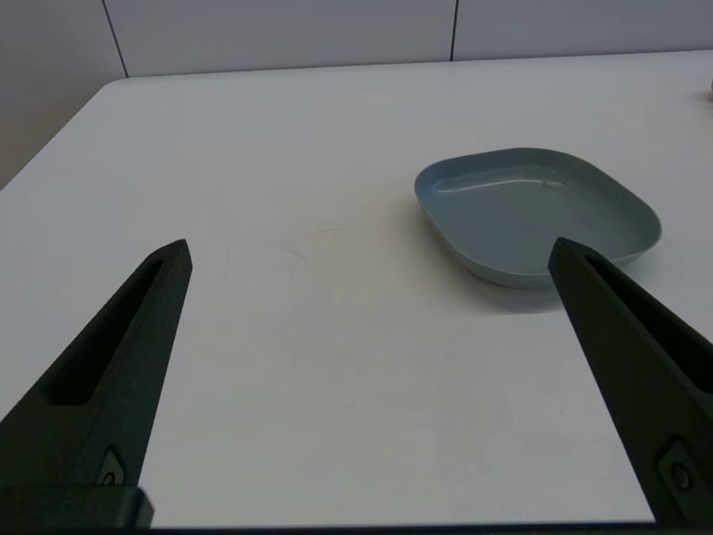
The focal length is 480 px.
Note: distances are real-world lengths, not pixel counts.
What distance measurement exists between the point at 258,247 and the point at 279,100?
0.261 m

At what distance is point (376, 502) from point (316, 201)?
0.749ft

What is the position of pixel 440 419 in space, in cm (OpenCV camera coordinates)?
(3.8, 7.0, 22.1)

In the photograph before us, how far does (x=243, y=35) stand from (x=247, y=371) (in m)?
0.470

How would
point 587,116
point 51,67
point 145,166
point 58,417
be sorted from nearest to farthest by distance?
point 58,417, point 145,166, point 587,116, point 51,67

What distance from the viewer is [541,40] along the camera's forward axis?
1.925 feet

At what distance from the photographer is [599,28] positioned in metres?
0.581

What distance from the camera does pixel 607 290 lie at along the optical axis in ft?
0.324

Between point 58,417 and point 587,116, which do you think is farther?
point 587,116

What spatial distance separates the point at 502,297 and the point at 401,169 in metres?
0.161

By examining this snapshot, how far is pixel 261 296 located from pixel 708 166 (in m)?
0.364

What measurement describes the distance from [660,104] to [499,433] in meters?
0.427

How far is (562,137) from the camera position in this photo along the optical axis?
0.434 meters

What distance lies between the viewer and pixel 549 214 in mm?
335

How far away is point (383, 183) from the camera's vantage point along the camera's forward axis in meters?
0.383

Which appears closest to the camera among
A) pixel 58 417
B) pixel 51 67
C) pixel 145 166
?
pixel 58 417

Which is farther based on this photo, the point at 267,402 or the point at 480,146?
the point at 480,146

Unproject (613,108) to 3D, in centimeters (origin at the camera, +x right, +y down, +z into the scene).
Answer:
(25.1, -15.5, 47.5)

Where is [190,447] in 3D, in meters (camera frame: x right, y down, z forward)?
(-0.075, 0.081, 0.212)

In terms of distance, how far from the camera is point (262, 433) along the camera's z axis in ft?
0.711

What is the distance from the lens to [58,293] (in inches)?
11.53

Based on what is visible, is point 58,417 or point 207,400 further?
point 207,400

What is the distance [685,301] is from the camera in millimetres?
275
